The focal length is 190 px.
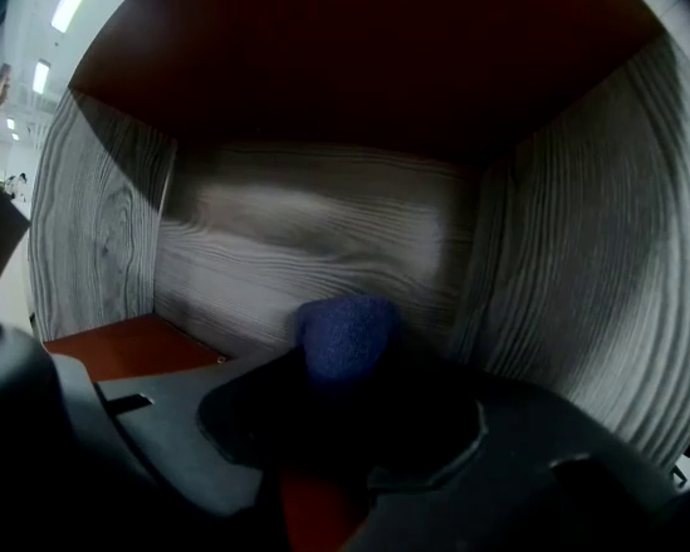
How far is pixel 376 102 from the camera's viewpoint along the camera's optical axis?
0.075 metres

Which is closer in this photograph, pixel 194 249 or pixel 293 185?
pixel 293 185

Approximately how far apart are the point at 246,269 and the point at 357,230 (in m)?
0.098

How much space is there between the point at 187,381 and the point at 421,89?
0.146 metres

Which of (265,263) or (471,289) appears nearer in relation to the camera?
(471,289)

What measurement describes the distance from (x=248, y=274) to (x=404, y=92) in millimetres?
165

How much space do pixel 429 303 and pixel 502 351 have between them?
6.1 centimetres

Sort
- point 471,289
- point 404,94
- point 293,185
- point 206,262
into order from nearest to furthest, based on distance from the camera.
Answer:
point 404,94 < point 471,289 < point 293,185 < point 206,262

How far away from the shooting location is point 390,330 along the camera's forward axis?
87 millimetres

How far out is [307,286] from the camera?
0.144 metres

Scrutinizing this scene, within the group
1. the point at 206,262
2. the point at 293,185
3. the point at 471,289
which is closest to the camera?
the point at 471,289

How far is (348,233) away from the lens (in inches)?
5.28

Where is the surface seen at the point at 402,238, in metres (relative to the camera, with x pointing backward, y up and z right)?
(-0.128, 0.026, 0.041)

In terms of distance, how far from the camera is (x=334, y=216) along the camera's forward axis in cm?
13.4

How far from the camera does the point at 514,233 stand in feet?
0.256

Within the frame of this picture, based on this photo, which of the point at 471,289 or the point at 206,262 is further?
the point at 206,262

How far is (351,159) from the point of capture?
4.97 inches

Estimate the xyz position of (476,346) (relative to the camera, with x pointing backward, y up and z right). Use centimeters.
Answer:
(-9.5, -4.2, 7.6)

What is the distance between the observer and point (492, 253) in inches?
3.83

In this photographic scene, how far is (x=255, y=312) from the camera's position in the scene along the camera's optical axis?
15.4cm

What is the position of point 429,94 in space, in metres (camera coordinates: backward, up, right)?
(-0.061, 0.082, 0.039)

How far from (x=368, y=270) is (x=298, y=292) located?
57 millimetres

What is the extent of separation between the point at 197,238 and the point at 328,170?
142mm
